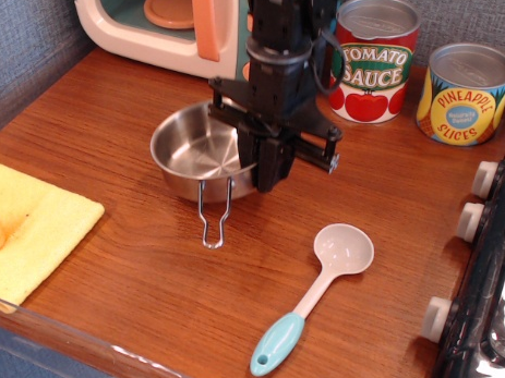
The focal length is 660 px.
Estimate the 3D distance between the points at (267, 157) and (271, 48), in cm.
7.6
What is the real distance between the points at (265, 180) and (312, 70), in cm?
8.1
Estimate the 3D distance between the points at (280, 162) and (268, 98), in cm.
4.5
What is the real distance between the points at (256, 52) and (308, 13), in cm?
3.7
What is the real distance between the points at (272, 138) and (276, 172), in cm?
2.5
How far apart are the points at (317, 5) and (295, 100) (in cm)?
6.8
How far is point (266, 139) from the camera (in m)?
0.44
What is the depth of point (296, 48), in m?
0.39
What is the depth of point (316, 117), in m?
0.43
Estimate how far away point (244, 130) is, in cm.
44.2
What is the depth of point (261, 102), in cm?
42.4
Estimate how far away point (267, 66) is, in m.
0.40
